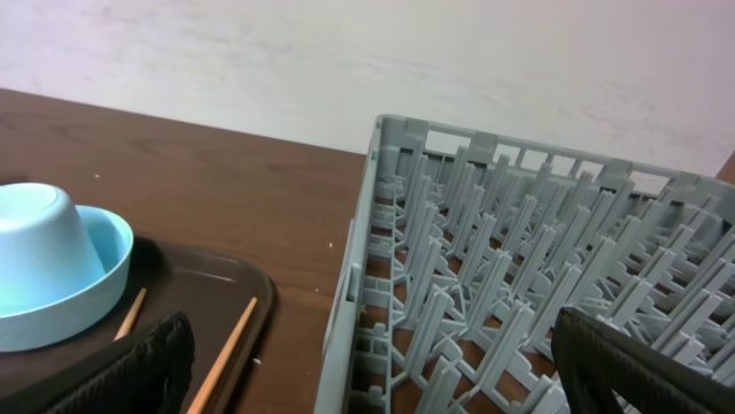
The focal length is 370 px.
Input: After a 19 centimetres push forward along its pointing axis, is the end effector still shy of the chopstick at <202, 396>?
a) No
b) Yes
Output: a
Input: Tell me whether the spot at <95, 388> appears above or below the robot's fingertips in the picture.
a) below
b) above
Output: a
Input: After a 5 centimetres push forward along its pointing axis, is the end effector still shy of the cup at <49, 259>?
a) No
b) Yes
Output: b
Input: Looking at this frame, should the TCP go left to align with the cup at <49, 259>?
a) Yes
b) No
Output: a
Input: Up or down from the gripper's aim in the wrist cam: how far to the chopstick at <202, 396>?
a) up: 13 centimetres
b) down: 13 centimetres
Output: b
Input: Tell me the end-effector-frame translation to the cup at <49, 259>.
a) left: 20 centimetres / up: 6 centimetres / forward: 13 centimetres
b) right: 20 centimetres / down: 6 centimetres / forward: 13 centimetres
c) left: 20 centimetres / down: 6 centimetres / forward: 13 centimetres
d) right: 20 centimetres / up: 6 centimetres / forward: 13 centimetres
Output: c
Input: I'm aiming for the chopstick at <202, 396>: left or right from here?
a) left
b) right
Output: a
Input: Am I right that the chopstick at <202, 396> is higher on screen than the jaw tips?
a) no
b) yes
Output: a
